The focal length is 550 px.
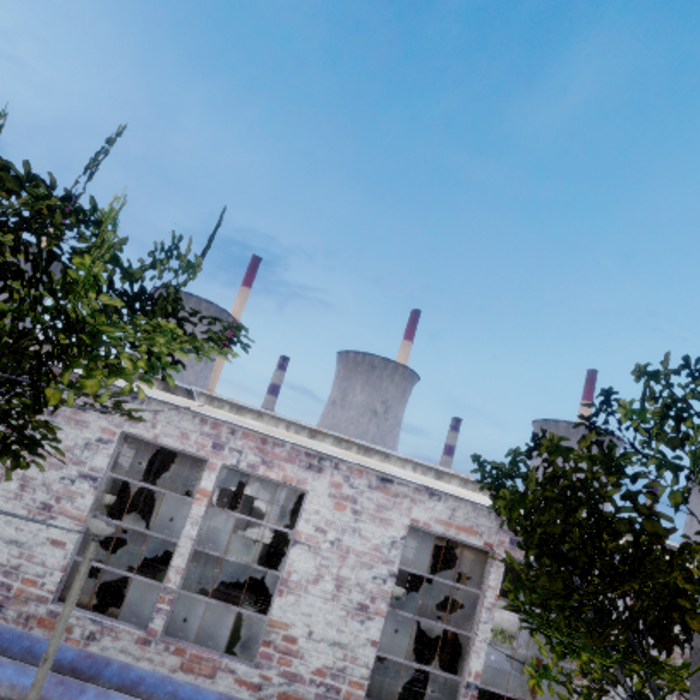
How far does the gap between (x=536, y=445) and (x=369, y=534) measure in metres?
3.55

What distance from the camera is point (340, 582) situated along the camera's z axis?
10047 mm

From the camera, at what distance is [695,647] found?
20.5 feet

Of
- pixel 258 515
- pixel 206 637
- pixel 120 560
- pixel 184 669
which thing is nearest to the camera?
pixel 184 669

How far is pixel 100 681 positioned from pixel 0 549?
12.1 feet

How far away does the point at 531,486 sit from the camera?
5353mm

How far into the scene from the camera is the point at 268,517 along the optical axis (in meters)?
31.3

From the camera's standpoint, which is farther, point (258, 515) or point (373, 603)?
point (258, 515)

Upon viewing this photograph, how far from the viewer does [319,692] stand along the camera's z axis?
377 inches

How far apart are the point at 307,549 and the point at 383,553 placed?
142 centimetres

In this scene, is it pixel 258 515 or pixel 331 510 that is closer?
pixel 331 510

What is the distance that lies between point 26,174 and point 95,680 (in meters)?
6.75

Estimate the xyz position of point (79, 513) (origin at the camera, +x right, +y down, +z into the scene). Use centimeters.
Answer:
(-489, 299, 969)

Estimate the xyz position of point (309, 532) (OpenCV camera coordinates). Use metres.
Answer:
(-0.77, 3.45, 10.18)

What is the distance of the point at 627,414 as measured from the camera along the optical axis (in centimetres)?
672

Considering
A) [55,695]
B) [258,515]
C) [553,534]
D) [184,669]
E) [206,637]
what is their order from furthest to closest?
1. [258,515]
2. [206,637]
3. [184,669]
4. [55,695]
5. [553,534]

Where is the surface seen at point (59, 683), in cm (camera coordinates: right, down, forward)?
(-345, 397, 633)

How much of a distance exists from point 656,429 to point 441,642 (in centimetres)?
1828

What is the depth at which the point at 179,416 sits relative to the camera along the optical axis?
10.3 meters

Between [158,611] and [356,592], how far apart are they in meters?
3.52

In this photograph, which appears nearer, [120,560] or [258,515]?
[120,560]

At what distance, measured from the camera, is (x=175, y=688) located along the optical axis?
7342 mm

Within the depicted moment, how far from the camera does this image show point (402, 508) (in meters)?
10.5
